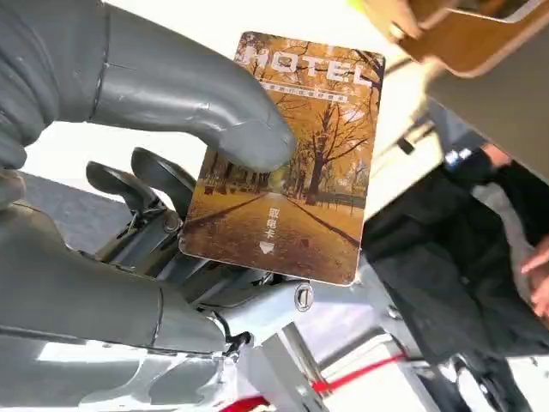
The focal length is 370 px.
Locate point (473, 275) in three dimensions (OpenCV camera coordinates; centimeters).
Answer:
(41.7, 14.5, 76.8)

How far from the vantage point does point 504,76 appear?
0.358 metres

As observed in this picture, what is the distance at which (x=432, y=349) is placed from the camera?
100.3 cm

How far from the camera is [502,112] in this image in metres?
0.341

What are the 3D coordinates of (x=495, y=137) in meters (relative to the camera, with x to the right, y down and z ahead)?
(0.202, -0.062, 0.334)

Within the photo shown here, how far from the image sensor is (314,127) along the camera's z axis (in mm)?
130

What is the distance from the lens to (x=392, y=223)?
86.3cm

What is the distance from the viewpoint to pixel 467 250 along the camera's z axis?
0.784 m

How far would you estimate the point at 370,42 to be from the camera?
374 mm

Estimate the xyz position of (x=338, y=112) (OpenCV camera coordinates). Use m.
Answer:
(0.023, -0.033, 0.131)

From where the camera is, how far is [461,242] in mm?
795

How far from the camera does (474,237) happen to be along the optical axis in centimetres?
77.9

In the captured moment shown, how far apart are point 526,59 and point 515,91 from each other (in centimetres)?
3.8

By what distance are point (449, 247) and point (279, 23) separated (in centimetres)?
67.5

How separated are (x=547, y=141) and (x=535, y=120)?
1.02 inches
